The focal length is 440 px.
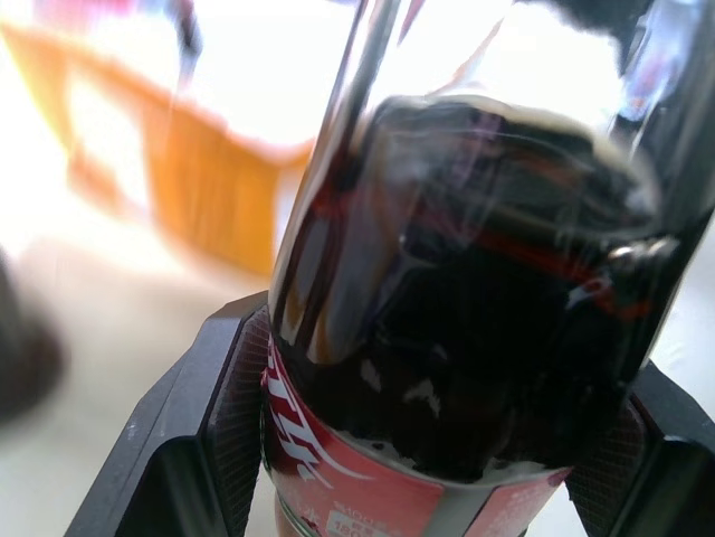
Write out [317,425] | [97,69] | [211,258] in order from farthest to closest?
1. [211,258]
2. [97,69]
3. [317,425]

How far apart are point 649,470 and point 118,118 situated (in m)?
0.194

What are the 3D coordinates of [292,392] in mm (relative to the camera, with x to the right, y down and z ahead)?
(-9, 17, 61)

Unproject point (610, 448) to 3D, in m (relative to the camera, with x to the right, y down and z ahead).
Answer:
(0.038, 0.027, 0.066)

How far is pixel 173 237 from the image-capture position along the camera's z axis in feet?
0.708

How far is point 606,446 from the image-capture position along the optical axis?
0.066 m

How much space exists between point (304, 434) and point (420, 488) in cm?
1.7

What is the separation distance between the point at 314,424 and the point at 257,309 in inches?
1.00

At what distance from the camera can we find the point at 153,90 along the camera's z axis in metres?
0.149

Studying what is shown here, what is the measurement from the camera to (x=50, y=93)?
0.602ft

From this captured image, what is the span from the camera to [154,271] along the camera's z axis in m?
0.208

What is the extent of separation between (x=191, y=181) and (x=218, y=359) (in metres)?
0.129

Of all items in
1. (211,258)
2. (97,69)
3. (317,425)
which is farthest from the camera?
(211,258)

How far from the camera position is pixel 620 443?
6.4 cm

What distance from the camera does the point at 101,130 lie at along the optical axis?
7.21 inches

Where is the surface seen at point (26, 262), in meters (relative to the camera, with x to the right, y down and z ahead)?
(-0.149, -0.003, 0.196)

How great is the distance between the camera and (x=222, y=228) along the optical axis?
0.637ft

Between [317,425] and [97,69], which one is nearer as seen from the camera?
[317,425]

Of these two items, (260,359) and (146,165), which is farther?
(146,165)

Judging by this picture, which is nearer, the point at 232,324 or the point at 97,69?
the point at 232,324

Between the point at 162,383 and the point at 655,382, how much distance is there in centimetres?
7.5

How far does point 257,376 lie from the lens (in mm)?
72
